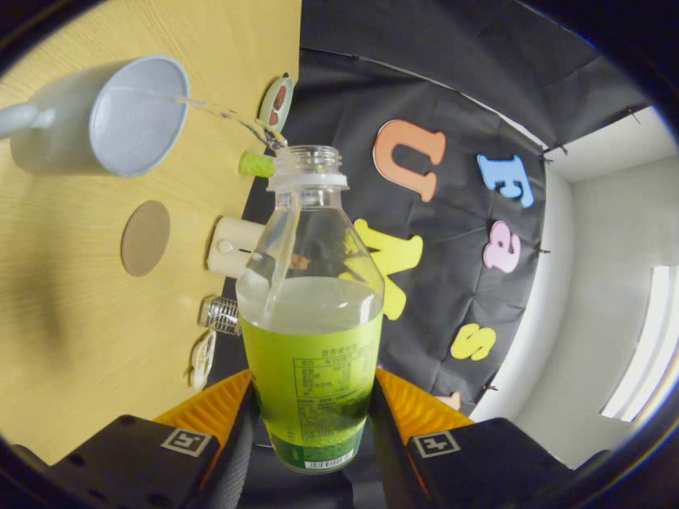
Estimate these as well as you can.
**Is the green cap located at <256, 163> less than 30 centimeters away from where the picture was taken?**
no

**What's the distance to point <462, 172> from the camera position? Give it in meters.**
It's about 0.941 meters away.

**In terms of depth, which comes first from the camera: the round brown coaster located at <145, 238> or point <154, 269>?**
It's the round brown coaster located at <145, 238>.

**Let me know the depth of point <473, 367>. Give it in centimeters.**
I'd say 99.7 centimeters.

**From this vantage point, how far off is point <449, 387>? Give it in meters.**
0.972 meters or so.

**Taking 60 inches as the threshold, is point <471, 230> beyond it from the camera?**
no

